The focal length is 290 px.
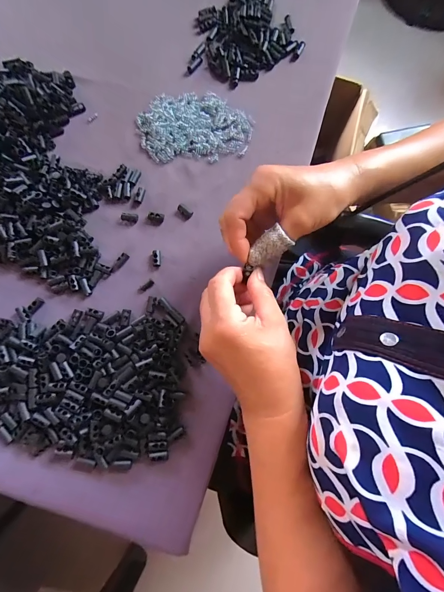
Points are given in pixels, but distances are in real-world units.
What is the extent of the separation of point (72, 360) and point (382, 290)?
11.51 inches

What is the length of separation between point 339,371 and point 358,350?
0.020 metres

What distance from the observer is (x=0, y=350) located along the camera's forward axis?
0.957 ft

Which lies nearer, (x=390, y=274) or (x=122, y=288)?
(x=390, y=274)

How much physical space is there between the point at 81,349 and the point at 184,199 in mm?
205

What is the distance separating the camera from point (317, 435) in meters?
0.197

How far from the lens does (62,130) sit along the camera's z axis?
1.156ft

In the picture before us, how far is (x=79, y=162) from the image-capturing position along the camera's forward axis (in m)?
0.344

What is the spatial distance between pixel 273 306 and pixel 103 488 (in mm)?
245

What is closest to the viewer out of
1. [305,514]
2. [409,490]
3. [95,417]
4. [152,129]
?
[409,490]

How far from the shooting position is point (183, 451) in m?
0.289

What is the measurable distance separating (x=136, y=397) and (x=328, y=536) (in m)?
0.196

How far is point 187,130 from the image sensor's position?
0.358m

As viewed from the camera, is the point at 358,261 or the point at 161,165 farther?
the point at 161,165

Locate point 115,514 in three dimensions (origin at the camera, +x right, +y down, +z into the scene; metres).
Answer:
(-0.103, 0.212, 0.277)

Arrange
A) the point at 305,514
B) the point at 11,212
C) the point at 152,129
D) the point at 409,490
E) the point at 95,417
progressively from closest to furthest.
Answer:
1. the point at 409,490
2. the point at 305,514
3. the point at 95,417
4. the point at 11,212
5. the point at 152,129

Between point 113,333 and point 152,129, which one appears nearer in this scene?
point 113,333

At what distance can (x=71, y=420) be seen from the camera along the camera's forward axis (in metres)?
0.276

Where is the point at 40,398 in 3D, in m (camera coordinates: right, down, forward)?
(-0.179, 0.102, 0.283)

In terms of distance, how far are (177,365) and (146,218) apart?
17.3 cm

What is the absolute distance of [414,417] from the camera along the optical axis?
163 mm

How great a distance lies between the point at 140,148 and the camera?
1.166 feet

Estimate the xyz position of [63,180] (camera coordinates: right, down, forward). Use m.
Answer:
(-0.182, -0.134, 0.330)
